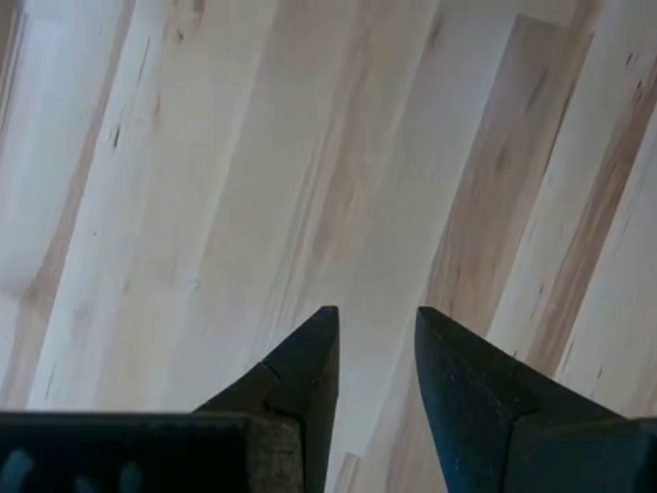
[request] In this picture, how far from the camera is point column 47, row 403?
(a) 63.1cm (b) 91.4cm (c) 43.5cm (d) 30.0cm
[reply] d
[request] How far is point column 190, row 334 from me, looking through this camera?
(a) 55.4cm (b) 28.4cm
[reply] b
[request] Roughly how far is point column 489, row 262 from point column 314, row 123 in the actual scene?
(a) 6.1cm (b) 13.2cm
[reply] b
